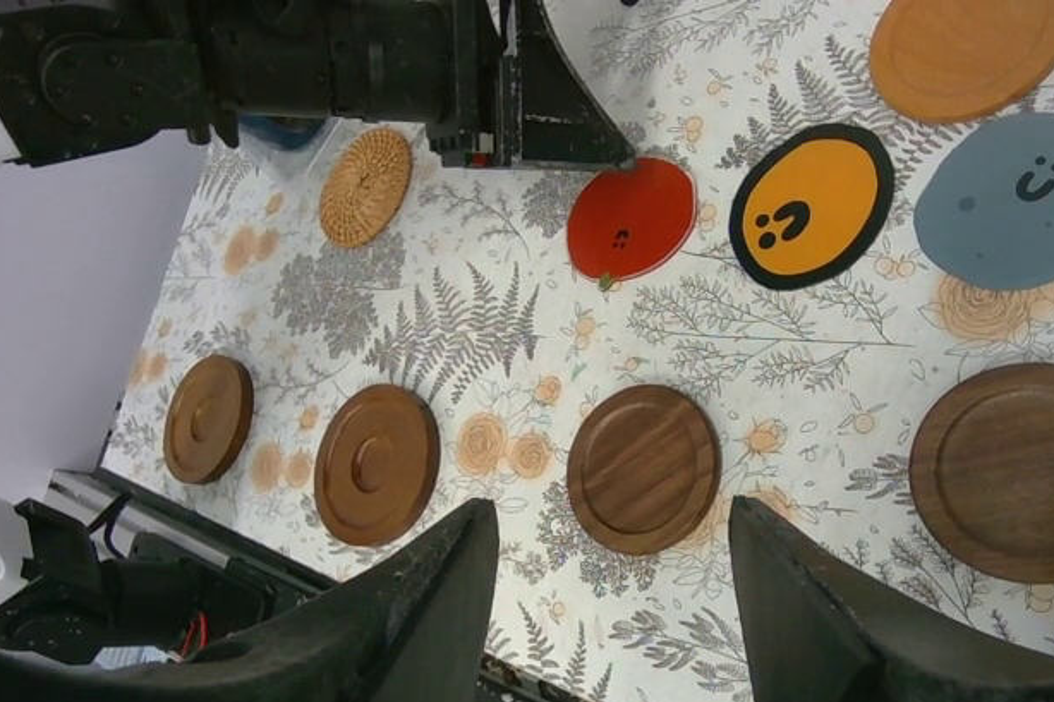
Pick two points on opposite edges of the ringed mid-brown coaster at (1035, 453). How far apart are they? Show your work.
Actual size ≈ 8.9 cm
Edge pixels: (1035, 364), (1035, 582)
Apparent size = 582 - 364 = 218 px
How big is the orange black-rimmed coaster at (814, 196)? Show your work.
Actual size ≈ 8.7 cm
Edge pixels: (736, 258), (888, 157)
Apparent size = √((888 - 736)² + (258 - 157)²) = 182 px
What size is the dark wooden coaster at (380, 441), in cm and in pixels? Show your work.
Actual size ≈ 10.7 cm
Edge pixels: (376, 387), (376, 544)
Apparent size = 544 - 387 = 157 px
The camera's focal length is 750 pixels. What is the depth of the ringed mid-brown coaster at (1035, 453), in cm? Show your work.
Depth = focal length × actual size / apparent size = 750 × 8.9 / 218 = 30.6 cm
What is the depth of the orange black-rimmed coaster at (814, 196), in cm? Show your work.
Depth = focal length × actual size / apparent size = 750 × 8.7 / 182 = 35.9 cm
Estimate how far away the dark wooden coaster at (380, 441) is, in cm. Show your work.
Depth = focal length × actual size / apparent size = 750 × 10.7 / 157 = 51.1 cm
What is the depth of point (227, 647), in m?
0.076
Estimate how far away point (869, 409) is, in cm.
34.2
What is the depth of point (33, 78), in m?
0.288
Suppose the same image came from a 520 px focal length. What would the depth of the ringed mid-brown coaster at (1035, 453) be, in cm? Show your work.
Depth = focal length × actual size / apparent size = 520 × 8.9 / 218 = 21.2 cm
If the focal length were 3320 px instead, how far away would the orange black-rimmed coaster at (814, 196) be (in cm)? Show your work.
Depth = focal length × actual size / apparent size = 3320 × 8.7 / 182 = 158.7 cm
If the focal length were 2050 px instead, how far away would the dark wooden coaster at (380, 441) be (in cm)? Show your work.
Depth = focal length × actual size / apparent size = 2050 × 10.7 / 157 = 139.7 cm
